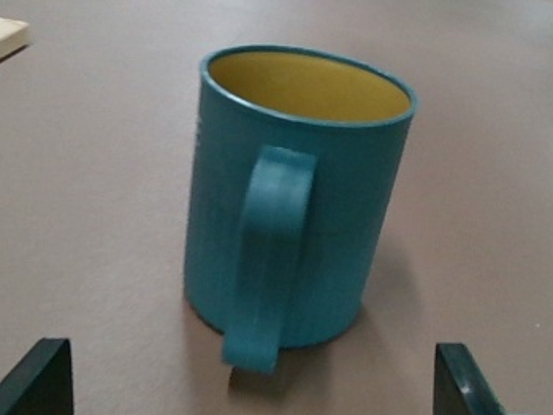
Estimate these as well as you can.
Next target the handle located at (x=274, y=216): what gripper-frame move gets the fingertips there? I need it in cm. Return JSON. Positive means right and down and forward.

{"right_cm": 0.4, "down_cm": -3.3, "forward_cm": 1.6}

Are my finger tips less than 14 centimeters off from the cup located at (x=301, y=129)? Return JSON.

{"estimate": true}

